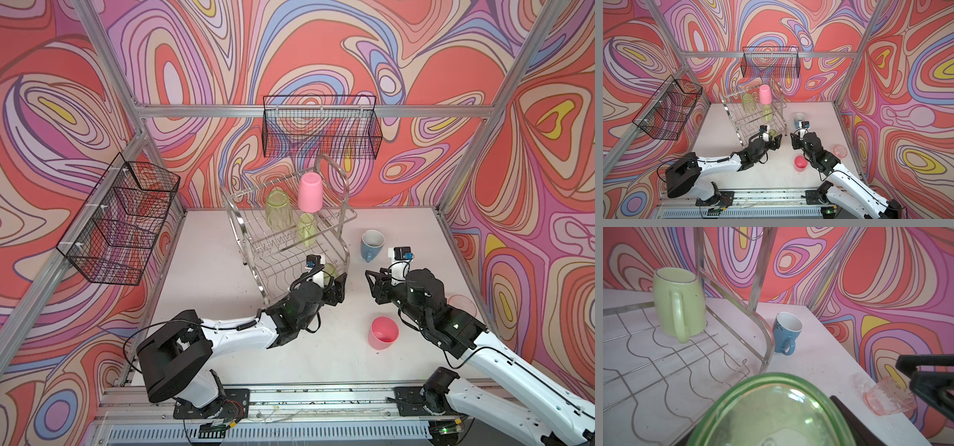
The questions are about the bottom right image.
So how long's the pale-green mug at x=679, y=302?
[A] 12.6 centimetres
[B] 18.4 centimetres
A
